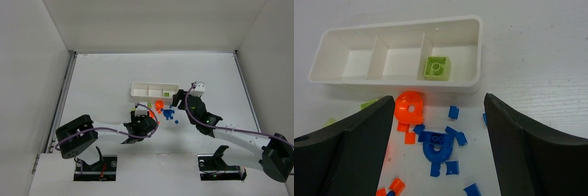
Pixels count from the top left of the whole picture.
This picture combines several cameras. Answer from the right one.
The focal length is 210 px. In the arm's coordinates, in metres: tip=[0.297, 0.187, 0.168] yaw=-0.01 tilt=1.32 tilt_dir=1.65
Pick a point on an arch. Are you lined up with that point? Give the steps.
Arch: at (436, 147)
Where the gripper would land, going straight down: (477, 130)
Error right in the picture ≈ -0.058 m
Error up in the picture ≈ -0.019 m
Picture right, in the arm's axes = (cos(yaw), sin(yaw)) = (cos(-0.01), sin(-0.01)) = (1.000, -0.010)
Picture up, in the arm's axes = (-sin(yaw), cos(yaw)) = (0.010, 1.000)
Move = error right × picture right + error up × picture up = -0.058 × (1.000, -0.010) + (-0.019) × (0.010, 1.000) = (-0.058, -0.018) m
Target = tip + move = (0.297, 0.187) + (-0.058, -0.018) = (0.239, 0.169) m
Length of the move = √((-0.058)² + (-0.018)²) = 0.061 m
Lined up (within 0.02 m)? 0.061 ≥ 0.02, so no
